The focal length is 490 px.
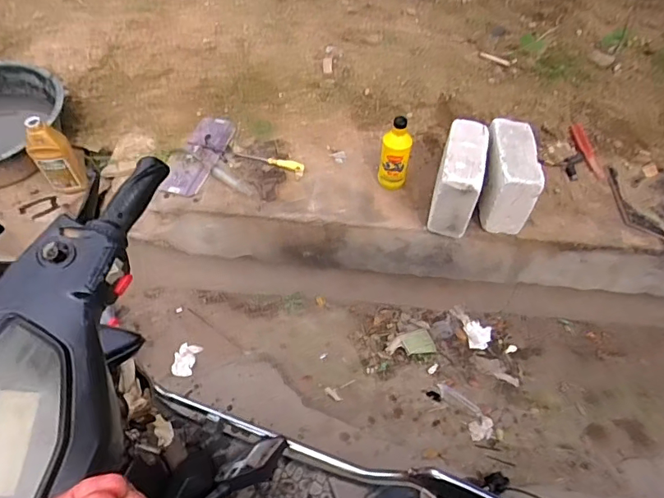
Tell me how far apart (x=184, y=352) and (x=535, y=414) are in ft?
3.634

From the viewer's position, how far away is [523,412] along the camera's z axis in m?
1.483

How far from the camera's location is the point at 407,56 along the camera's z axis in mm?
1508

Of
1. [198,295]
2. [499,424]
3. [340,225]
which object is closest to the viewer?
[340,225]

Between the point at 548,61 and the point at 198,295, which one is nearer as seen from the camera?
the point at 548,61

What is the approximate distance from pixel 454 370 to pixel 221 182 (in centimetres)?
91.7

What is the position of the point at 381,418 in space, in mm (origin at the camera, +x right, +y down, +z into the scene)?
(151, 514, 1473)

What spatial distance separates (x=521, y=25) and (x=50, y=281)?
163.5 centimetres

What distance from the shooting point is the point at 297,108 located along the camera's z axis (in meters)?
1.504

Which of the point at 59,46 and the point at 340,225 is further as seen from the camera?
the point at 59,46

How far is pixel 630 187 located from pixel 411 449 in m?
0.955

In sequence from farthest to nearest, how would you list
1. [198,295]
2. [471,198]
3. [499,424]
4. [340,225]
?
[198,295], [499,424], [340,225], [471,198]

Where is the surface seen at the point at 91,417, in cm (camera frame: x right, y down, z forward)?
(-22.4, 15.7, 45.3)

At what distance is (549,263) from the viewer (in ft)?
4.433

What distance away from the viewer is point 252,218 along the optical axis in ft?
4.294

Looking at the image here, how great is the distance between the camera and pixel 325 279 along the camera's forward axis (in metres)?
1.662

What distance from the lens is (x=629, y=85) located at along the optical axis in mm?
1407

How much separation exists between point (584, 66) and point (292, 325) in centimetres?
121.5

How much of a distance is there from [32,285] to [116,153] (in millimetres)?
1044

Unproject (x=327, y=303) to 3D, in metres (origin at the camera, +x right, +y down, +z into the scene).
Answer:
(-0.015, 0.187, 1.659)

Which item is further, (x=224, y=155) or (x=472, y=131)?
(x=224, y=155)

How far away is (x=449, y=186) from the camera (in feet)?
3.705

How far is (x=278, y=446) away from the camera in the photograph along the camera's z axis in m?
1.045
